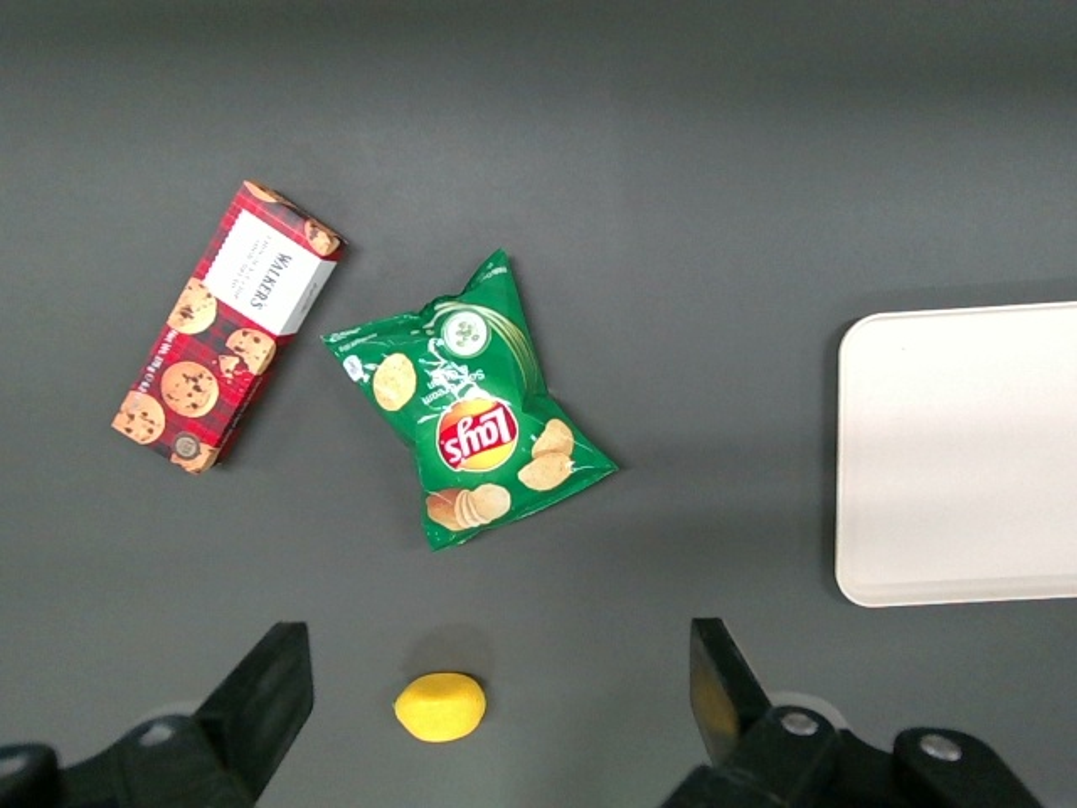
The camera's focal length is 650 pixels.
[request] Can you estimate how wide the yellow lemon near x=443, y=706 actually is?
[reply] about 0.079 m
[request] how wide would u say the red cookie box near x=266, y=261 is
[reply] about 0.082 m
